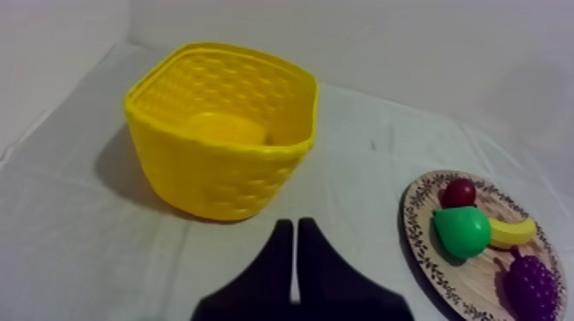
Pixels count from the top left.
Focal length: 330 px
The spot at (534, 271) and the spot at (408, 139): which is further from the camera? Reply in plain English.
The spot at (408, 139) is further away.
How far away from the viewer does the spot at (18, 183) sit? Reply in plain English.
Around 0.300 metres.
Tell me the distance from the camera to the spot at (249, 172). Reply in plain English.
About 0.288 metres.
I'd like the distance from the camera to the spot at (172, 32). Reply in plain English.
I'd estimate 0.630 metres.
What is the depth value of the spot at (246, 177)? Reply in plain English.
It's about 0.292 metres away.
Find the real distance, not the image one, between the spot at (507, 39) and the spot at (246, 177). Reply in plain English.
Approximately 0.684 metres.
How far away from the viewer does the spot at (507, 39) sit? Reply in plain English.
It's about 0.591 metres away.
